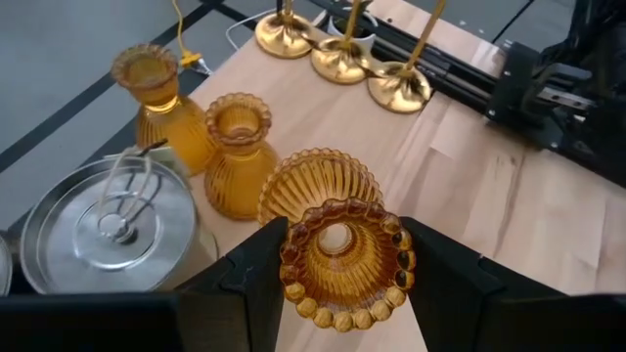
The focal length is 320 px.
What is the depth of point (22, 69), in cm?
142.1
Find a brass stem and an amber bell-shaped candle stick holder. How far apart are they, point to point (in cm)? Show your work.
Brass stem: pixel (414, 57), depth ≈ 30.5 cm
Amber bell-shaped candle stick holder: pixel (245, 160), depth ≈ 22.0 cm
Gap across the image ≈ 17.9 cm
Depth gap = 30.5 - 22.0 = 8.5 cm
Straight-line distance = √(gap across the image² + depth gap²) = √(17.9² + 8.5²) = 19.8 cm
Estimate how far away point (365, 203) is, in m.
0.095
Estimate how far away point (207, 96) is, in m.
0.299
